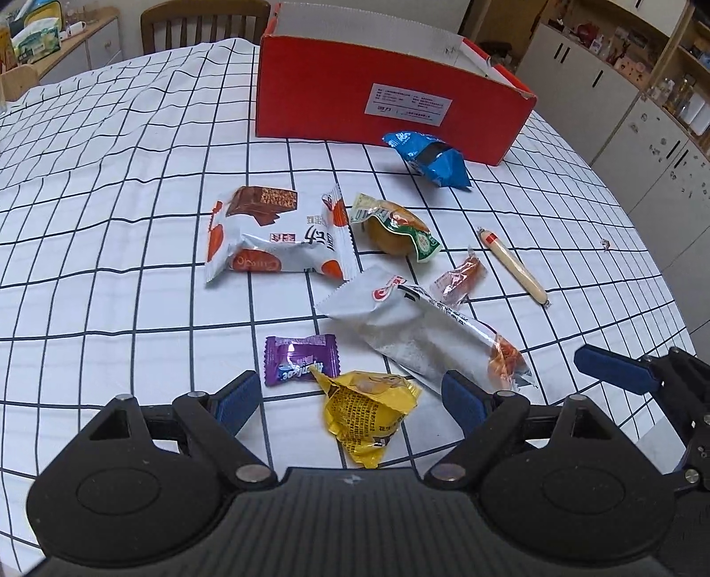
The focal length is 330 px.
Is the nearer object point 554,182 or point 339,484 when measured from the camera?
point 339,484

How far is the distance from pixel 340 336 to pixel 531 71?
2626 millimetres

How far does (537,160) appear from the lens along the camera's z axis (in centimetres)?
39.2

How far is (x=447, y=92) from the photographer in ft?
0.826

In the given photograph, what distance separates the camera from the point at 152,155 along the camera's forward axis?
0.243 m

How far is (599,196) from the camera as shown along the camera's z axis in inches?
15.76

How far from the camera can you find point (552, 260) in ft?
0.912

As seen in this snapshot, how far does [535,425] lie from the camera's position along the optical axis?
0.277 feet

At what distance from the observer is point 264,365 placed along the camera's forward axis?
173 mm

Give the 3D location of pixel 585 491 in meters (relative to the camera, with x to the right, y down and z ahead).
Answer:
(0.046, 0.038, 0.044)

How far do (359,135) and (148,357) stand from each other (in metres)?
0.262

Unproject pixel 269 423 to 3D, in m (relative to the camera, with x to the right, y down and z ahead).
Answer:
(-0.042, 0.066, 0.159)

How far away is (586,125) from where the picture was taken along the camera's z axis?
1488 millimetres

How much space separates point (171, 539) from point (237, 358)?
0.142 m

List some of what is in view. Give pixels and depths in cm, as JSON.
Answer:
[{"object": "yellow packet", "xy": [371, 415], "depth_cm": 13.6}, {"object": "counter", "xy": [133, 222], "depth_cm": 20.3}]

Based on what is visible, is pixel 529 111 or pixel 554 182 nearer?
pixel 529 111

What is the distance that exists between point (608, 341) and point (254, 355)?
11.98 inches
